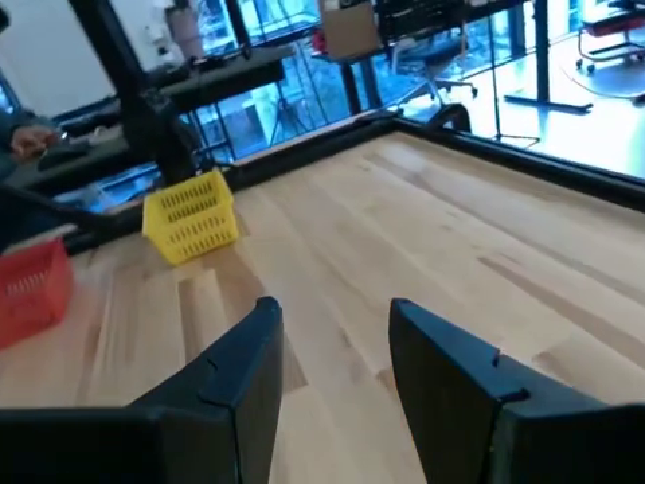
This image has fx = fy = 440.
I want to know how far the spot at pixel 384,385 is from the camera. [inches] 11.7 inches or so.
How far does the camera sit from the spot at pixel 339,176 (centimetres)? Somewhere near 65.2 centimetres.
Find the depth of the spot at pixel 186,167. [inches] Somewhere near 25.7 inches.
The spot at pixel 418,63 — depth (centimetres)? Looks like 347.5 centimetres.
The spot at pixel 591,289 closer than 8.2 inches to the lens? nope
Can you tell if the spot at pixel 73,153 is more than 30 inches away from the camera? yep
